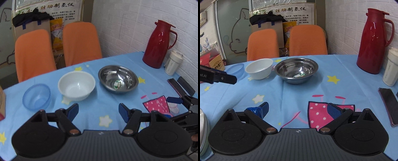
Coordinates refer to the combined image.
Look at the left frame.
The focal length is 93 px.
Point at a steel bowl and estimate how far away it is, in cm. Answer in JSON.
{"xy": [118, 79], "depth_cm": 35.8}
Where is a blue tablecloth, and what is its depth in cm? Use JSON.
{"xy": [111, 103], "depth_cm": 28.9}
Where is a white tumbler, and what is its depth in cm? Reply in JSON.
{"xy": [173, 63], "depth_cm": 41.0}
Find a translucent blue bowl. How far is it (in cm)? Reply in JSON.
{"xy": [36, 97], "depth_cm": 25.8}
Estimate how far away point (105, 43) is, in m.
1.03
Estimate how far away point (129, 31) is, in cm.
68.9
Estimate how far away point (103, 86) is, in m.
0.34
